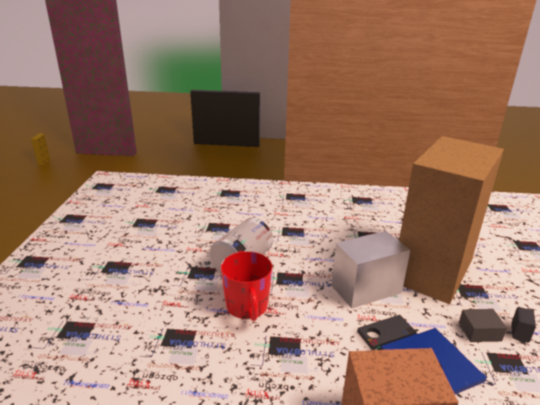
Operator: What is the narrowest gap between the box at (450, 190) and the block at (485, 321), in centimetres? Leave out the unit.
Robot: 4.2
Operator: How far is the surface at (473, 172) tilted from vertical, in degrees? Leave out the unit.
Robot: 90
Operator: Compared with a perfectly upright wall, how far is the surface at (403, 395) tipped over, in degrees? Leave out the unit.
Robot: 90
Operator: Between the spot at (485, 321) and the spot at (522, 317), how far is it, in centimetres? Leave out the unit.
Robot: 5.5
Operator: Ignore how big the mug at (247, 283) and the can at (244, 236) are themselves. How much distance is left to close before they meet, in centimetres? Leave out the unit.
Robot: 1.8
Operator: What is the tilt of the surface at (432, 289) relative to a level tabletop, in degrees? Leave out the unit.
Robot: 90
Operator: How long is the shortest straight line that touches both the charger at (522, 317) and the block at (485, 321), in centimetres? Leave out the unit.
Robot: 1.8
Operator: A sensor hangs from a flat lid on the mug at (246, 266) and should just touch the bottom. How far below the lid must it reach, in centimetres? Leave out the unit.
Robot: 7.7
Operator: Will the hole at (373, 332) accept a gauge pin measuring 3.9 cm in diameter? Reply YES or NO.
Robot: NO
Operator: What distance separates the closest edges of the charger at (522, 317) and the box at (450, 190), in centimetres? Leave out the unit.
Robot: 9.3
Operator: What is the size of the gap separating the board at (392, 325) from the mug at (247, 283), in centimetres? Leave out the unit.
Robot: 14.8
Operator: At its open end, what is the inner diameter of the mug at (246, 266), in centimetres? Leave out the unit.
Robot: 8.1
